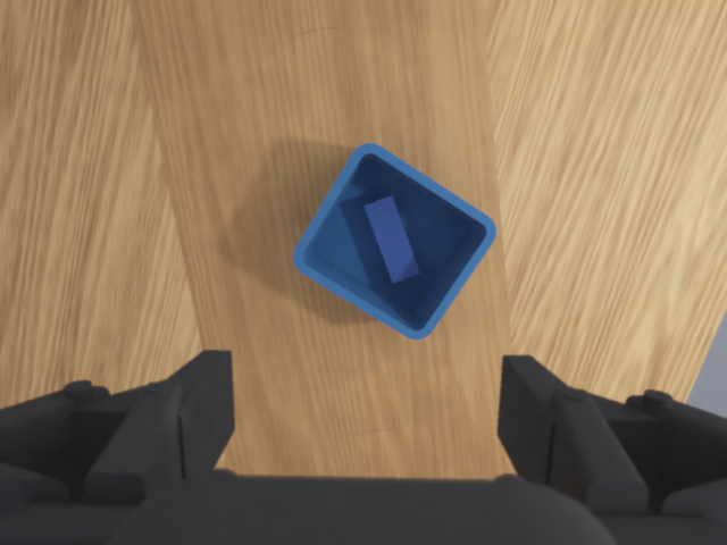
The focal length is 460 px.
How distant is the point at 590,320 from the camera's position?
1.386 ft

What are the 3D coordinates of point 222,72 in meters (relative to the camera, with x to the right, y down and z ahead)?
(-0.119, -0.168, 0.386)

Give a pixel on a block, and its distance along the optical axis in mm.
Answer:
(392,239), 385 mm

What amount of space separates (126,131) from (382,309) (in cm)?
26.8

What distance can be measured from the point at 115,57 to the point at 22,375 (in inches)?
12.09

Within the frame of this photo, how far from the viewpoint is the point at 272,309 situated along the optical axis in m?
0.423

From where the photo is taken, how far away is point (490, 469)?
1.475 ft

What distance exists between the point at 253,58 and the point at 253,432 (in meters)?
0.339

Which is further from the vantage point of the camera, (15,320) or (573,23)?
(15,320)

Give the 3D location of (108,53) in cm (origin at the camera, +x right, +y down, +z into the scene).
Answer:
(-21.4, -18.3, 38.6)

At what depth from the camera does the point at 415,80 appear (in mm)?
385

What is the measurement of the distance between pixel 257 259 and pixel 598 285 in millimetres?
309

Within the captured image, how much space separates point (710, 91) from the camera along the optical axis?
0.385 meters

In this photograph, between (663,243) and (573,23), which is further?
(663,243)

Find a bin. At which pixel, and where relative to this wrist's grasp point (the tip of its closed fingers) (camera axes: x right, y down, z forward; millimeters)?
(427, 231), offset (56, -66, 291)

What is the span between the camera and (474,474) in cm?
45.1

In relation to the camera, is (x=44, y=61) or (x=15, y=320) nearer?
(x=44, y=61)

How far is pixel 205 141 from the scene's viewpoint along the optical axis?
1.301 feet

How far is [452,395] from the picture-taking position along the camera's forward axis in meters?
0.436
